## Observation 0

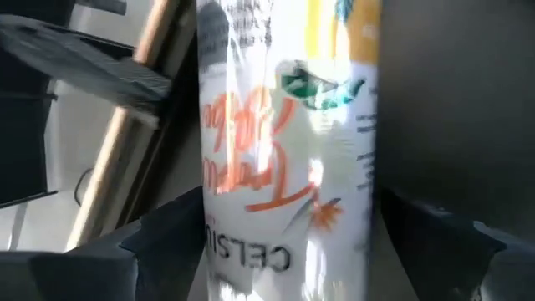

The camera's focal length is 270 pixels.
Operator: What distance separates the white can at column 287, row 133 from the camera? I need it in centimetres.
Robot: 6.8cm
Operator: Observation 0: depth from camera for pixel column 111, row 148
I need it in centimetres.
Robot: 13.7cm
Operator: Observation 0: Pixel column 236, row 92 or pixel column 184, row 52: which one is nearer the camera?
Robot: pixel column 236, row 92
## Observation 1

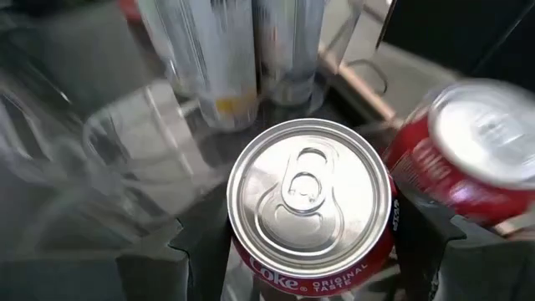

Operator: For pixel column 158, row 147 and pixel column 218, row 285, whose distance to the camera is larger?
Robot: pixel column 158, row 147
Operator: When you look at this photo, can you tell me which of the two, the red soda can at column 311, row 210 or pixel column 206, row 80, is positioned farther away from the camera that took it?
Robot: pixel column 206, row 80
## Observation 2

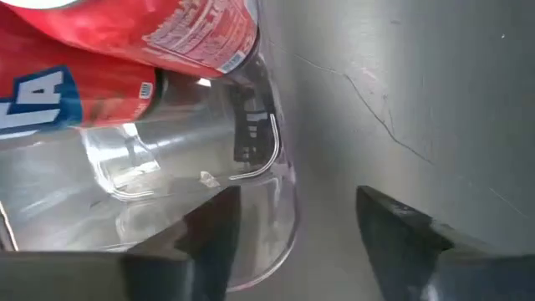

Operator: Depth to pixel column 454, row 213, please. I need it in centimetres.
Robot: 18.7cm
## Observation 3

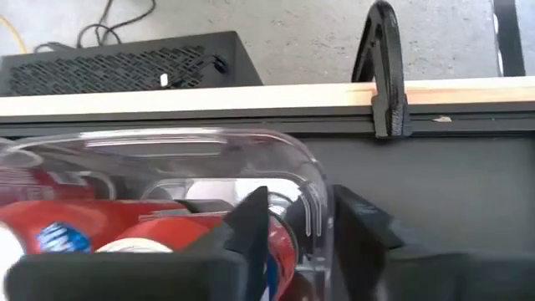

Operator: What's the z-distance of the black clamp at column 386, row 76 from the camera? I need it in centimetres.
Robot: 18.1cm
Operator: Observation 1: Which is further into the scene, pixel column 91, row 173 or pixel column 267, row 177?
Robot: pixel column 91, row 173
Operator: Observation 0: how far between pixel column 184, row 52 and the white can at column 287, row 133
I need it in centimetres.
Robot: 7.4cm
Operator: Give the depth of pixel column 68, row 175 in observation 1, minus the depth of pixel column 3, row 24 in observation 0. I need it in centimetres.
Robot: 13.3cm
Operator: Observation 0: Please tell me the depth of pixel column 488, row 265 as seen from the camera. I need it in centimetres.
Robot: 6.0cm
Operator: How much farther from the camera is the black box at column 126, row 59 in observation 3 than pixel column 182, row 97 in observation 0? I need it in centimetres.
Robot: 36.9cm
